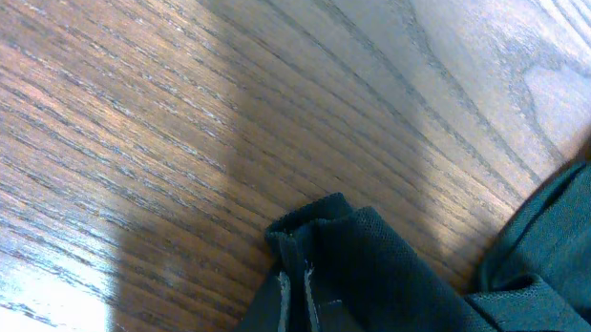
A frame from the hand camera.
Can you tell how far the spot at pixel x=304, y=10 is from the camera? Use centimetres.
11.3 centimetres

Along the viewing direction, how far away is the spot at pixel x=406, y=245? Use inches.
4.2 inches

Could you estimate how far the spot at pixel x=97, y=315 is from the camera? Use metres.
0.084 metres

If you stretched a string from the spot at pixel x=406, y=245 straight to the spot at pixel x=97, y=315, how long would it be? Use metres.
0.095 metres

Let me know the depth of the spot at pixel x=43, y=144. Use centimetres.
8.3 centimetres

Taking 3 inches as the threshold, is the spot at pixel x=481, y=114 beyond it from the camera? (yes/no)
Yes

